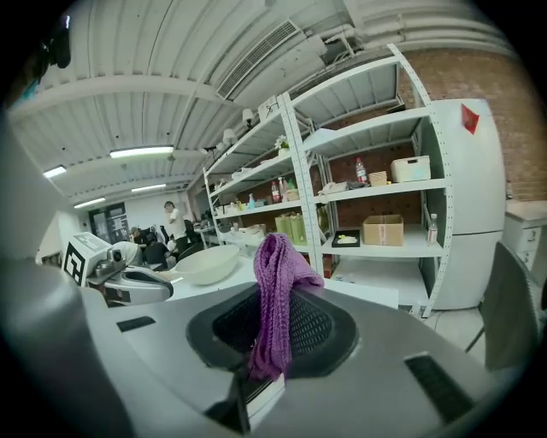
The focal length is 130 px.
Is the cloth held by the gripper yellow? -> No, the cloth is purple.
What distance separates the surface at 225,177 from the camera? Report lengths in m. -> 2.526
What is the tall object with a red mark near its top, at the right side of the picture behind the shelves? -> It looks like a white refrigerator.
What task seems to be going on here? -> The gripper seems to be picking up or moving a purple knitted cloth.
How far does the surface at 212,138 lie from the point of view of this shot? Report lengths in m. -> 2.671
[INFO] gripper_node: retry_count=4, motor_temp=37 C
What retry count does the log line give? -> The log line gives a retry count of 4.
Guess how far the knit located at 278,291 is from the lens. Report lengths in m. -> 0.087
